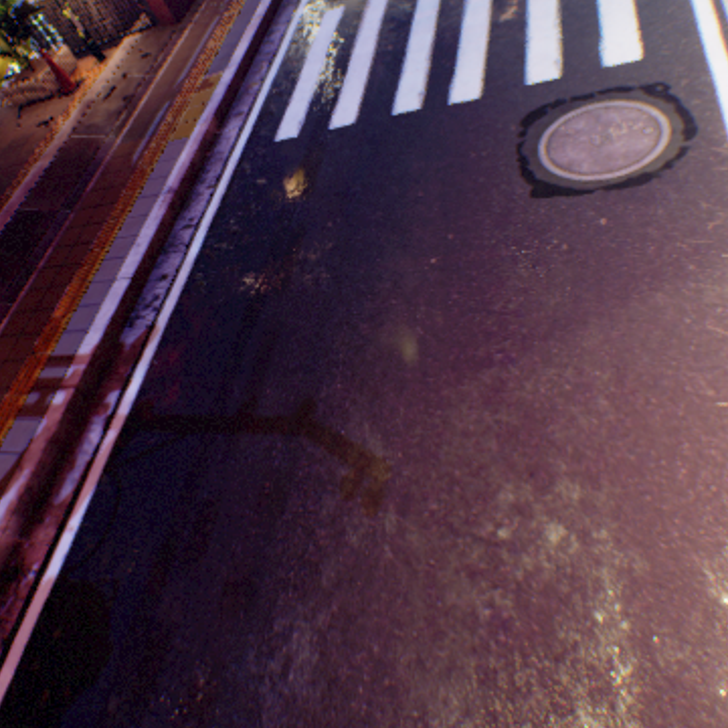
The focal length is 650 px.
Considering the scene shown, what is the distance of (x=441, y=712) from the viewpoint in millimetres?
3897

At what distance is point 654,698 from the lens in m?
3.65

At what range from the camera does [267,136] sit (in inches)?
308

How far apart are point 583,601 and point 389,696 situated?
1.19m

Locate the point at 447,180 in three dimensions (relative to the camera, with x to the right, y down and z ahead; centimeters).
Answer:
(78, -180, 619)

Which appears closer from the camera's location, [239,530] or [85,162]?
[239,530]

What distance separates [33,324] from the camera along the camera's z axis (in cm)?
693

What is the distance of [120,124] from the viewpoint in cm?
910

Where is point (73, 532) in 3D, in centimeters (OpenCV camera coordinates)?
(-243, 137, 539)

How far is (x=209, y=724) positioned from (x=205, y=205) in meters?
5.26

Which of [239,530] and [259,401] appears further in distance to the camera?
[259,401]

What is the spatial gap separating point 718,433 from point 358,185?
393 cm

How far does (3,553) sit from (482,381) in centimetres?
415

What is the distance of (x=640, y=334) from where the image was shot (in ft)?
15.4

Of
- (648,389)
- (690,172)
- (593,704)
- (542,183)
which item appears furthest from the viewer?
(542,183)

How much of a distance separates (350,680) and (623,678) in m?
1.45

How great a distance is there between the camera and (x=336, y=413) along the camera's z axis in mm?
5162

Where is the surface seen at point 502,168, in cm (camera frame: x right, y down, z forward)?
(126, -185, 603)

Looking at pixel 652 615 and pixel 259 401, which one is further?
pixel 259 401

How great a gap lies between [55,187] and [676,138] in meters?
7.55

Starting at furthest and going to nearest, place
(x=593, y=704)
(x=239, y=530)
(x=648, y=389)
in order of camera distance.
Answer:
(x=239, y=530), (x=648, y=389), (x=593, y=704)

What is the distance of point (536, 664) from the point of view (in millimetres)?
3877

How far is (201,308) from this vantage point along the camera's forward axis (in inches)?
252
